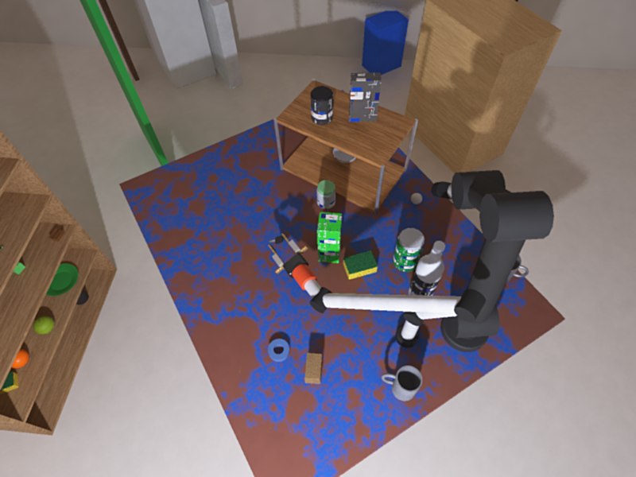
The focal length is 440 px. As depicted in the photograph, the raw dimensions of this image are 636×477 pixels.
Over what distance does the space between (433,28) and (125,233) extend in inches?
79.11

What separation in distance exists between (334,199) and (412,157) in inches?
52.23

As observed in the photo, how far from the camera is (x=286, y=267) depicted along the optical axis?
4.507ft

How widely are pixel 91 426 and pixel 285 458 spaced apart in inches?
47.63

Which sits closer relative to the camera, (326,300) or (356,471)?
(326,300)

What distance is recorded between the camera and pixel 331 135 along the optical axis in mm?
1487

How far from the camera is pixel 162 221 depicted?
5.335 ft

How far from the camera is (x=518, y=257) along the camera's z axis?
1.42 m

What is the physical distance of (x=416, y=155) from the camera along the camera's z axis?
9.120ft

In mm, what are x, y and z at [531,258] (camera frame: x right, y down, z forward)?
(1144, 109, 2362)

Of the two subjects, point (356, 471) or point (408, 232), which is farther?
point (356, 471)

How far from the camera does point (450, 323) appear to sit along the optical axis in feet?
4.31

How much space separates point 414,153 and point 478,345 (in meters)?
1.71

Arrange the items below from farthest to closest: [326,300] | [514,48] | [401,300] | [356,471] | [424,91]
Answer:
1. [424,91]
2. [514,48]
3. [356,471]
4. [326,300]
5. [401,300]

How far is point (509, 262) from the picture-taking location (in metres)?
1.04

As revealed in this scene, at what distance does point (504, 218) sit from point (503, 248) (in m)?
0.11

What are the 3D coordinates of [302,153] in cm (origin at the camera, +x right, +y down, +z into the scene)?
(-6.2, -34.1, 177.6)

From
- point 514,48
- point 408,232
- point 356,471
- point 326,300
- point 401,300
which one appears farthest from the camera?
point 514,48

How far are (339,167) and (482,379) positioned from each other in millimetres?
1181

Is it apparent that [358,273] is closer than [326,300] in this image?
No

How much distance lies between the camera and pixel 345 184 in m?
1.69

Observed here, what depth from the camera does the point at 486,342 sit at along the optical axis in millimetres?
1356

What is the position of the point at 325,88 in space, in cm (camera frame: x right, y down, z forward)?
(2.5, -49.3, 145.0)
